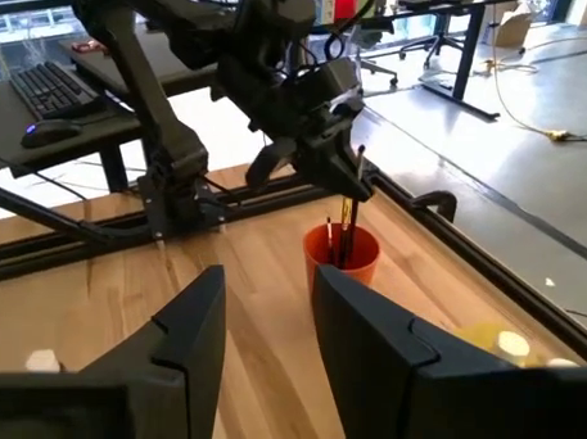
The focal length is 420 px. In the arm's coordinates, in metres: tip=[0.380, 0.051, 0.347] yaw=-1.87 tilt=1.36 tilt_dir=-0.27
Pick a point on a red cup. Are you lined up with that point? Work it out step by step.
Red cup: pixel (362, 247)
Going straight down, the gripper lands: below the picture
Error right in the picture ≈ 0.110 m
Error up in the picture ≈ 0.313 m
Picture right, in the arm's axes = (cos(yaw), sin(yaw)) = (cos(-1.87), sin(-1.87)) = (-0.295, -0.956)
Picture up, in the arm's axes = (-sin(yaw), cos(yaw)) = (0.956, -0.295)
Move = error right * picture right + error up * picture up = 0.110 * (-0.295, -0.956) + 0.313 * (0.956, -0.295) = (0.267, -0.197) m
New position = tip + move = (0.380, 0.051) + (0.267, -0.197) = (0.647, -0.146) m
Length of the move = sqrt(0.267^2 + (-0.197)^2) = 0.332 m
Lined up (within 0.02 m)? 0.332 >= 0.02, so no
